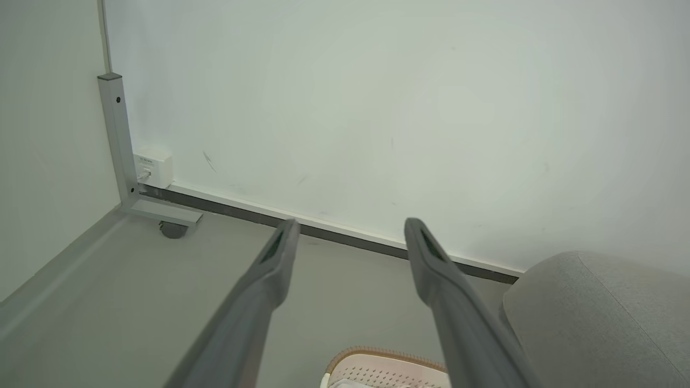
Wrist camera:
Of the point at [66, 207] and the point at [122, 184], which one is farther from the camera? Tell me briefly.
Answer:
That would be the point at [122, 184].
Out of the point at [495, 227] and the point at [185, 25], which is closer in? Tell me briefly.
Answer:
The point at [185, 25] is closer.
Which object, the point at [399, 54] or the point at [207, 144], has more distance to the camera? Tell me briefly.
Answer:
The point at [207, 144] is farther.
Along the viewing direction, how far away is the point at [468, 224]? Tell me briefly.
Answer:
Estimated at 79.6 cm.
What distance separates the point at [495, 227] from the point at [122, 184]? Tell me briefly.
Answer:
Around 100.7 cm, point to point.
